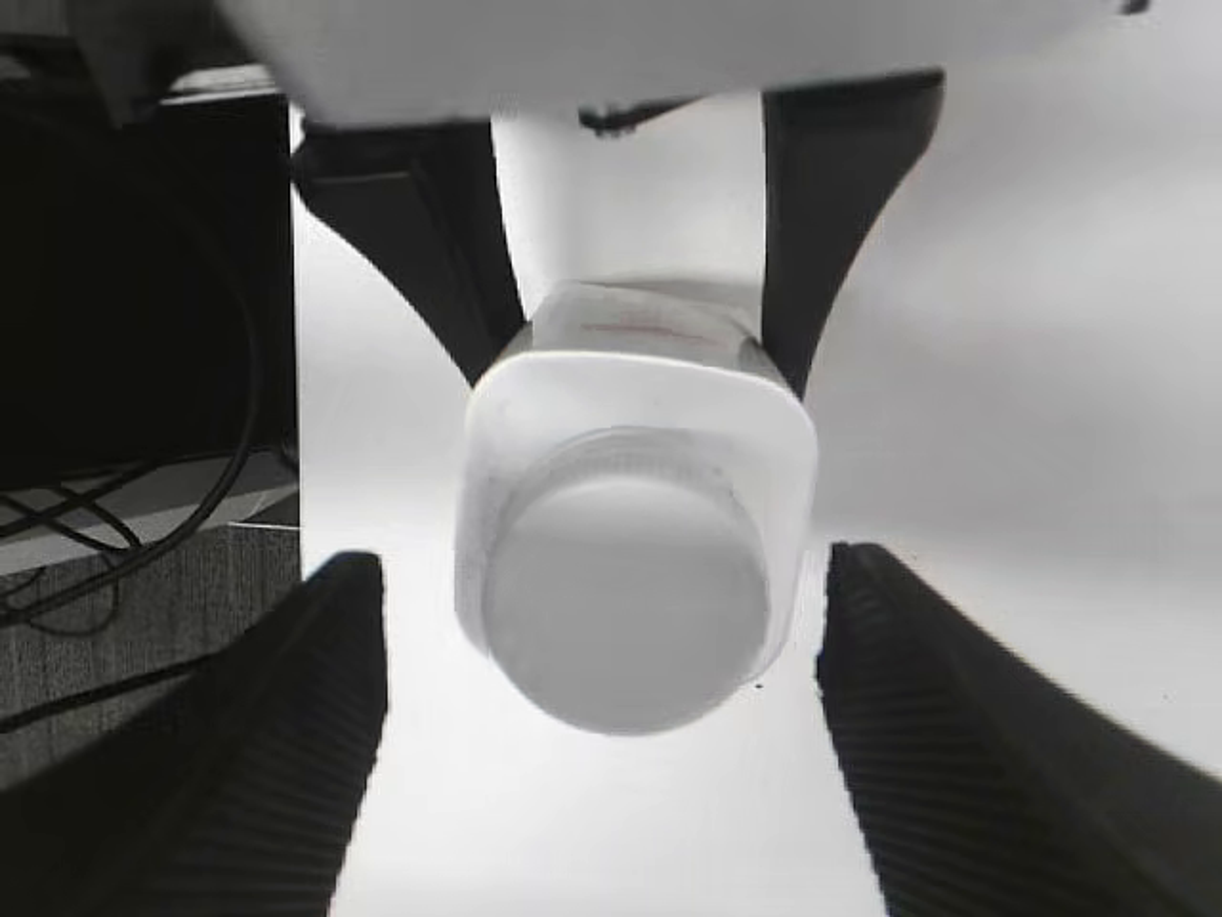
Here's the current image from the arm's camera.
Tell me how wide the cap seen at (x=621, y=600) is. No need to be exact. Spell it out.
Four centimetres.
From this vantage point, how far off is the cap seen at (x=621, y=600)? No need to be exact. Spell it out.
Twelve centimetres.
